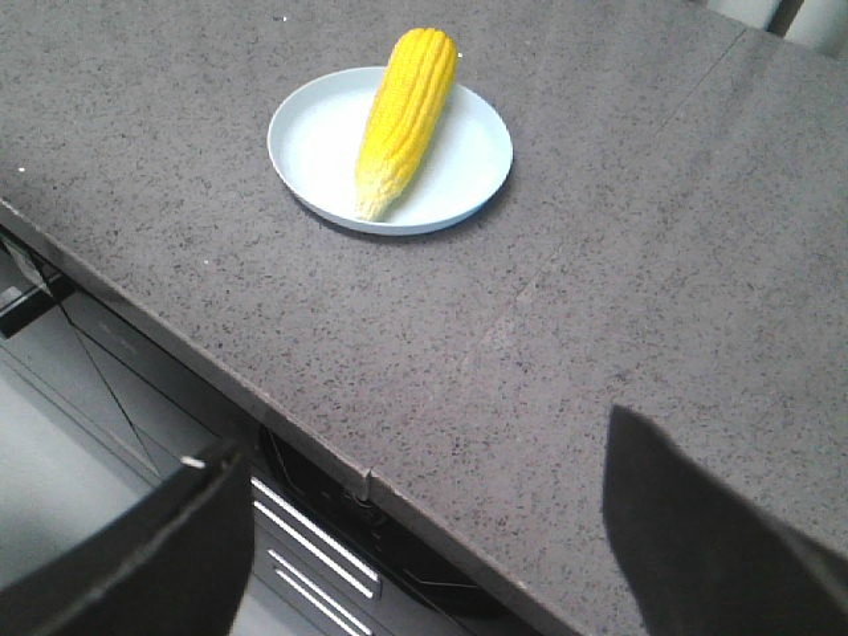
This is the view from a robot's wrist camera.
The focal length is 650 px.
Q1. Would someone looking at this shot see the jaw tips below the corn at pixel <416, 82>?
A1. yes

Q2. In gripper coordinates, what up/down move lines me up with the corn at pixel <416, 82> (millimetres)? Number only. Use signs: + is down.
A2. -54

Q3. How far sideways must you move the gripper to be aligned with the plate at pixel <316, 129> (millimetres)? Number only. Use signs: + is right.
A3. -88

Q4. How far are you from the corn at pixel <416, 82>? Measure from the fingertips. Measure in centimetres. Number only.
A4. 41.0

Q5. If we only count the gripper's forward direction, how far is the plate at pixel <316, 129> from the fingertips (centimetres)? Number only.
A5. 43.1

